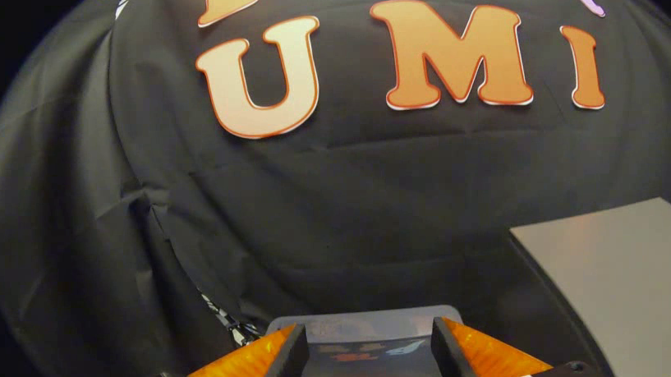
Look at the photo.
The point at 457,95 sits 56.2 centimetres from the camera.
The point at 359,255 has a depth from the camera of 75.6 centimetres.
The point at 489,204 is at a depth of 65.5 centimetres.
